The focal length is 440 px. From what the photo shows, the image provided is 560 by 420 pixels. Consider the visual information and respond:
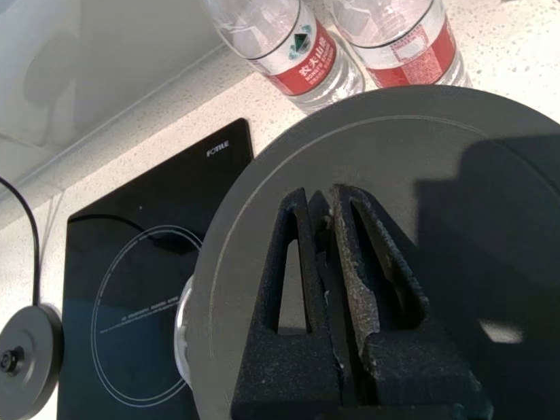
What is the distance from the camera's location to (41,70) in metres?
0.468

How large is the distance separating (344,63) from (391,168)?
260mm

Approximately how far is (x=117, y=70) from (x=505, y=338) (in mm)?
479

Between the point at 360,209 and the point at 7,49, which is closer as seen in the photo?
the point at 360,209

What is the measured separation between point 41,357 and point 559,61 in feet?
2.003

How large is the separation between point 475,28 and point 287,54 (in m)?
0.168

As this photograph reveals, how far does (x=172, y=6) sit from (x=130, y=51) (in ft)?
0.240

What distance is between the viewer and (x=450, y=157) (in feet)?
0.403

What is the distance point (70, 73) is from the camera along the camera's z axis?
0.476 m

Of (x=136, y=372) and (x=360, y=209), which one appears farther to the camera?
(x=136, y=372)

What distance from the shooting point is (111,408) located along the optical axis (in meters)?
0.449

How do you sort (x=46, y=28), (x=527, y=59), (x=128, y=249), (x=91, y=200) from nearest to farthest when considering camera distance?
(x=527, y=59), (x=46, y=28), (x=128, y=249), (x=91, y=200)

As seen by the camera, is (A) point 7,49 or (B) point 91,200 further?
(B) point 91,200

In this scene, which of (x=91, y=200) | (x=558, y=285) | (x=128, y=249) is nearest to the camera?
(x=558, y=285)

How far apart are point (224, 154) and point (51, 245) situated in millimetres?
319

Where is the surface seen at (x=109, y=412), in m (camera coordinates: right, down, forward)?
(-0.176, 0.209, 0.450)

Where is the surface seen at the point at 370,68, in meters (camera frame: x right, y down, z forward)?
(0.059, -0.092, 0.283)

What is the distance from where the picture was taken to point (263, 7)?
0.963 ft

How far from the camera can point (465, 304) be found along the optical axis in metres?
0.108

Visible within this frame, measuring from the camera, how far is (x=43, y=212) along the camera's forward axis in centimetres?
65.0

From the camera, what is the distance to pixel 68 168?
23.79 inches

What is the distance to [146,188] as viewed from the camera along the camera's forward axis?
1.721 ft

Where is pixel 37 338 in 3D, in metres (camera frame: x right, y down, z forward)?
(-0.299, 0.158, 0.543)
